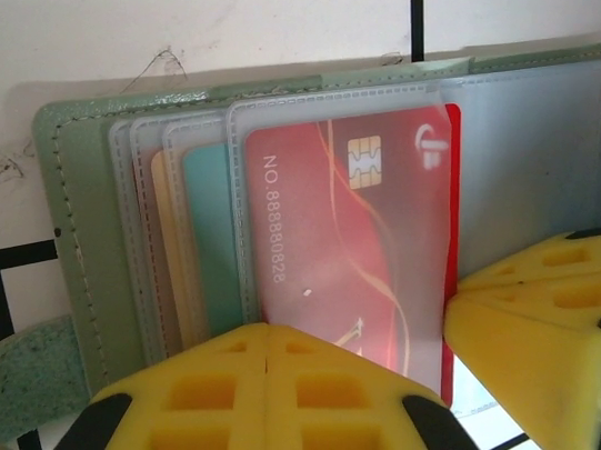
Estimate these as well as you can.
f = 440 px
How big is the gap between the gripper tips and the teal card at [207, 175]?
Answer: Approximately 3.9 cm
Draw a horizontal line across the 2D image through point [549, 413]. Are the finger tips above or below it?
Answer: Above
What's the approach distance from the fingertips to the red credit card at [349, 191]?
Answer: Approximately 1.6 cm
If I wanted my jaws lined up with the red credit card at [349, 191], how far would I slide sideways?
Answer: 1.8 cm right
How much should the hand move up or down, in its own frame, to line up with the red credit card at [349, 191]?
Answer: 2.9 cm up
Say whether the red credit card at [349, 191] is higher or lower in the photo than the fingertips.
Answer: Higher
